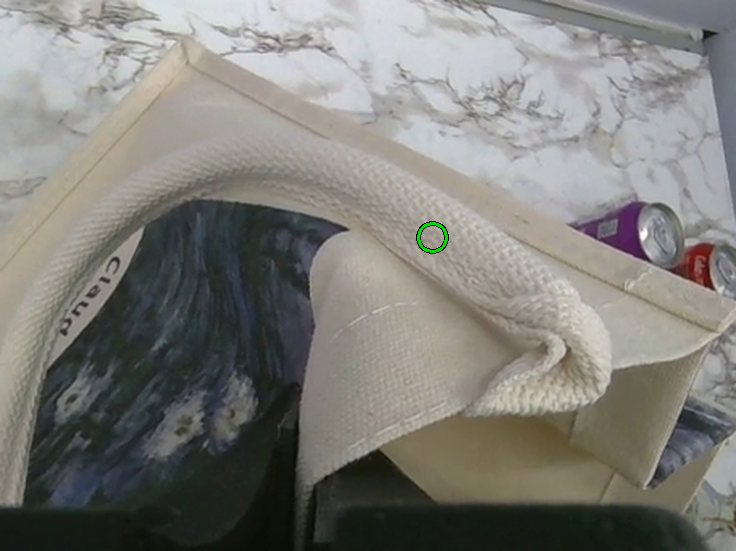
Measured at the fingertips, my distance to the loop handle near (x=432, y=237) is 0.056 m.
